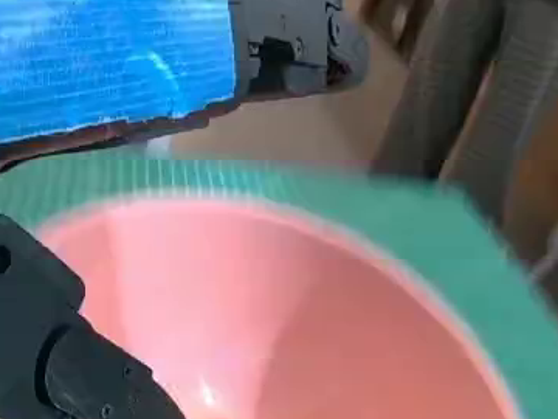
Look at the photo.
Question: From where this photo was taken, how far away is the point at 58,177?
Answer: The depth is 42.4cm.

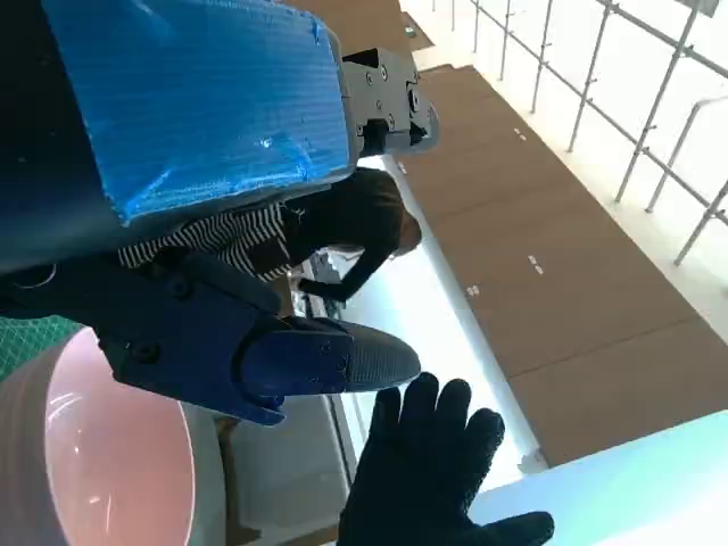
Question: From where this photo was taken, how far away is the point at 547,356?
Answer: The depth is 203.1cm.

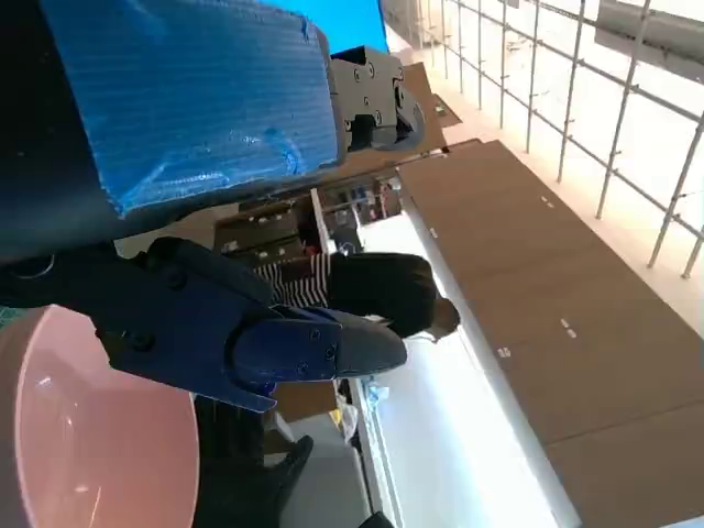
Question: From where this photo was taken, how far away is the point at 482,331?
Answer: The depth is 232.4cm.

